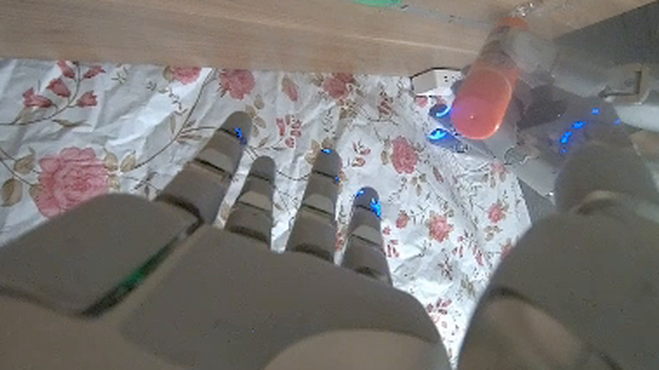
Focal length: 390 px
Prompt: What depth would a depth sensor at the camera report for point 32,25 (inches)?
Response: 15.5 in.

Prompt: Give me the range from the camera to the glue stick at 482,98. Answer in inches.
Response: 7.3 in.

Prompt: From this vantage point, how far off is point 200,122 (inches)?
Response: 23.4 in.

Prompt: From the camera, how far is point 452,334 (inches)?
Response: 33.2 in.

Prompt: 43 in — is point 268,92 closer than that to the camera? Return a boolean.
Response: True

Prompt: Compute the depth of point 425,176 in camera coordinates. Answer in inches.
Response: 33.2 in.

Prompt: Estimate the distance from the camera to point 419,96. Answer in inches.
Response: 36.8 in.

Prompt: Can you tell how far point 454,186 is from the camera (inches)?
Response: 36.5 in.

